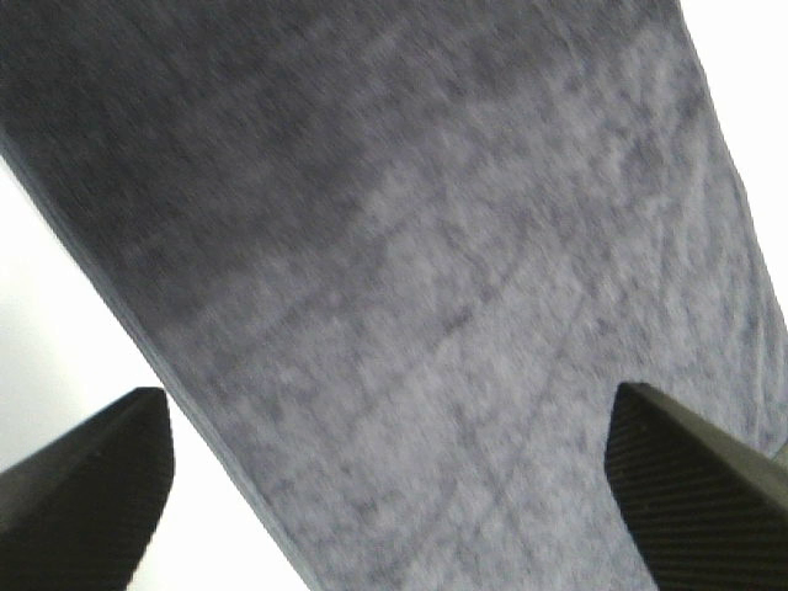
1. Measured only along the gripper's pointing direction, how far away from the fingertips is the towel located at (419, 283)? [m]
0.153
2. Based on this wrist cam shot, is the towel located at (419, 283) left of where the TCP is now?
nope
